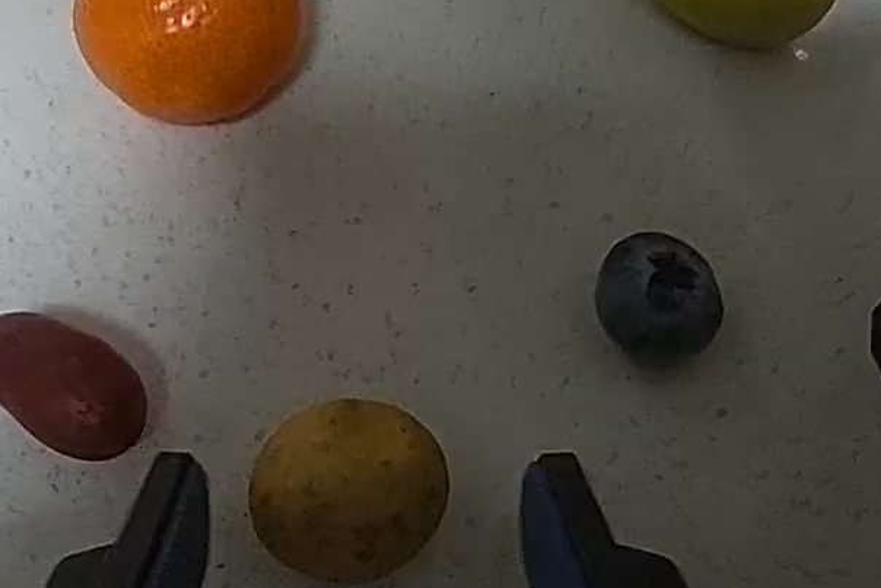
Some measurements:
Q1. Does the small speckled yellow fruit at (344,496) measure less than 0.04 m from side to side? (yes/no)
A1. yes

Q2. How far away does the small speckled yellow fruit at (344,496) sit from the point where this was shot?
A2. It's about 116 mm away.

